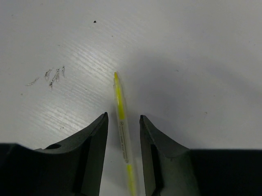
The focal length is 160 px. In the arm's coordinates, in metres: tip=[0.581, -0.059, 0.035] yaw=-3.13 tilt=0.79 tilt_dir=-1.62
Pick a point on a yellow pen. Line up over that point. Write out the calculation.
Yellow pen: pixel (121, 122)
Going straight down, the gripper lands at: (123, 115)
Error right in the image ≈ -0.002 m
Error up in the image ≈ -0.008 m
Image right, in the arm's axes = (cos(yaw), sin(yaw)) = (cos(-3.13), sin(-3.13)) = (-1.000, -0.012)
Image up, in the arm's axes = (-sin(yaw), cos(yaw)) = (0.012, -1.000)
Move = error right × image right + error up × image up = -0.002 × (-1.000, -0.012) + (-0.008) × (0.012, -1.000) = (0.002, 0.008) m
New position = tip + move = (0.581, -0.059) + (0.002, 0.008) = (0.583, -0.051) m
Distance to move = √(0.002² + 0.008²) = 0.008 m
Lined up to begin with (within 0.02 m)? 0.008 < 0.02, so yes
